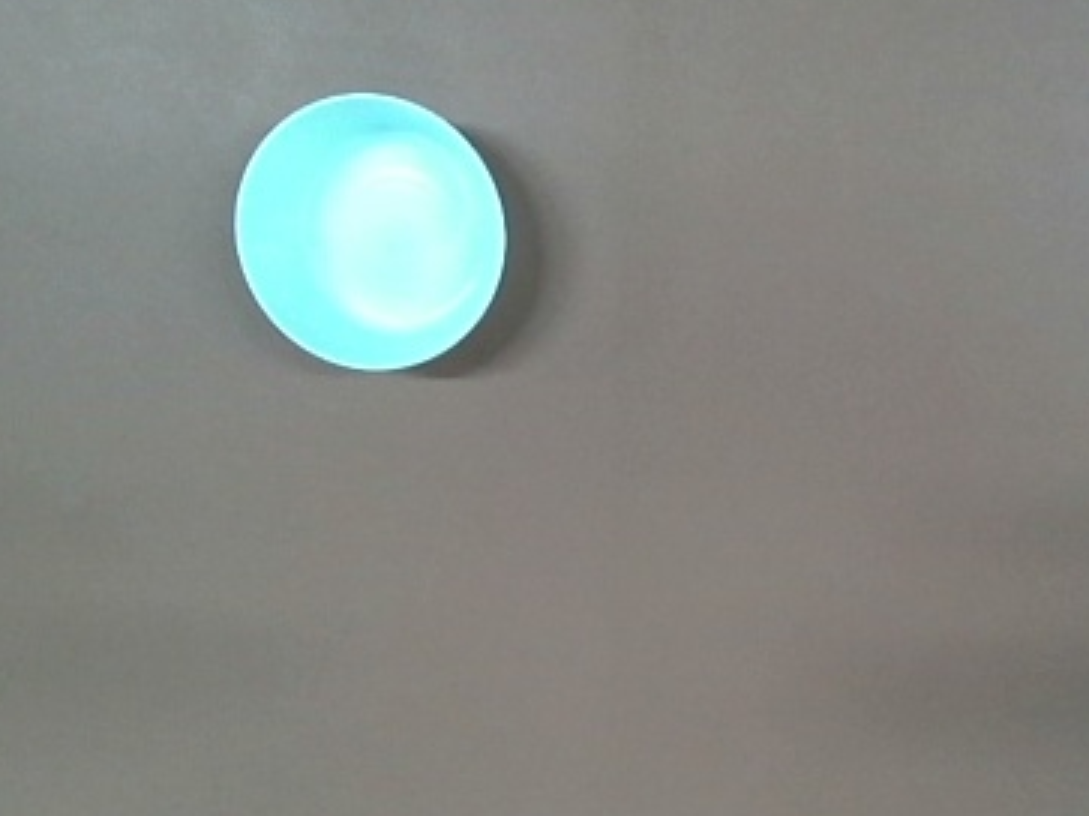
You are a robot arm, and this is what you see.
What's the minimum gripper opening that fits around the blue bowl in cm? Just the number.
12.0
